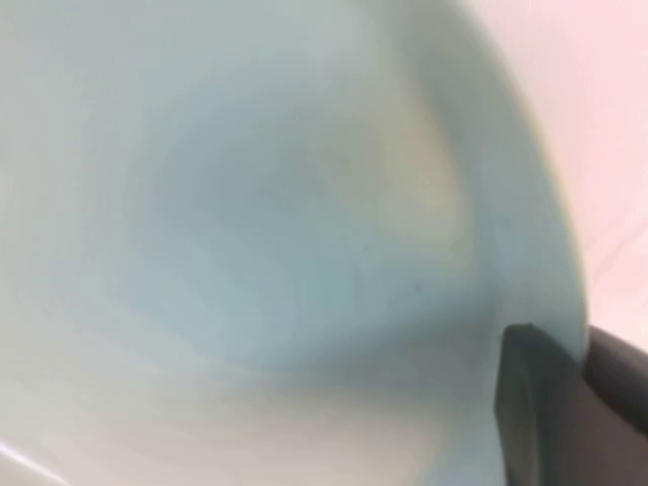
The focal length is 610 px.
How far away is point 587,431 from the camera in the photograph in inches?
3.07

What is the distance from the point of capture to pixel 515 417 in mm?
105

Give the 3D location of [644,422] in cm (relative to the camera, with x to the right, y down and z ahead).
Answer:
(4.7, 2.5, 8.9)

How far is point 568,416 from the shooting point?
8.1 cm

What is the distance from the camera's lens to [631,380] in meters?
0.093

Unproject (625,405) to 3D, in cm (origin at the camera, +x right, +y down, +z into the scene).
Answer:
(4.7, 2.4, 9.3)

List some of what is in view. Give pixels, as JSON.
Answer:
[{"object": "plate", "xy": [264, 233]}]

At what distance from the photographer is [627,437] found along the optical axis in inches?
3.02

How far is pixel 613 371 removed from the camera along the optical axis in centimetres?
9.7

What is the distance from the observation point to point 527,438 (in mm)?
96

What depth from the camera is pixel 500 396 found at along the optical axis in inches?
4.55
